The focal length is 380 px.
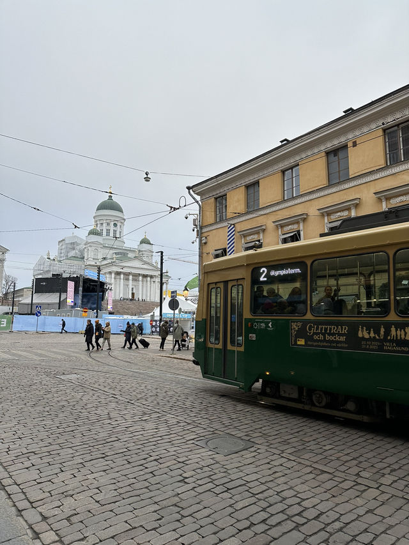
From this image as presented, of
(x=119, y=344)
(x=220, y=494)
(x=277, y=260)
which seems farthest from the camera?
(x=119, y=344)

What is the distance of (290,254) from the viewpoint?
7305 mm

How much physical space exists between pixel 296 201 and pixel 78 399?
15.1 m

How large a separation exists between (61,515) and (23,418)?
3.88 m

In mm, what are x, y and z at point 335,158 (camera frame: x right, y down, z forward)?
(6313, -5499, 18469)

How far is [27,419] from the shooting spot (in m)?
6.76

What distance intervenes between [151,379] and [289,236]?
457 inches

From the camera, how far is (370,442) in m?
5.68

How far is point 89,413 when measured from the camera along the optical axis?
7230 mm

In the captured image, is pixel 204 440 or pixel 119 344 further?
pixel 119 344

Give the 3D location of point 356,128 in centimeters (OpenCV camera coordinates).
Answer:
(688, -654, 1741)

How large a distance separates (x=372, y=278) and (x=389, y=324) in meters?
0.77

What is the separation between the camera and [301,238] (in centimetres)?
1967

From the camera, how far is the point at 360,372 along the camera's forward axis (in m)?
6.00

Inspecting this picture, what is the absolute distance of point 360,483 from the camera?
424 cm

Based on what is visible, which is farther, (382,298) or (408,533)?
(382,298)

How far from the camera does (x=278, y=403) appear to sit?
25.2ft

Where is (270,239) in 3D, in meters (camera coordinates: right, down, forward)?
(3.59, -1.79, 21.05)

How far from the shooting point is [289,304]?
7266mm

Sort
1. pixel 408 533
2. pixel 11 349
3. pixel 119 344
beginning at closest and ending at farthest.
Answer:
pixel 408 533 → pixel 11 349 → pixel 119 344

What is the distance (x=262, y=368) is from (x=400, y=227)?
363cm

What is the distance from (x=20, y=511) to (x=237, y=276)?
234 inches

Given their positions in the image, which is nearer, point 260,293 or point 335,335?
point 335,335
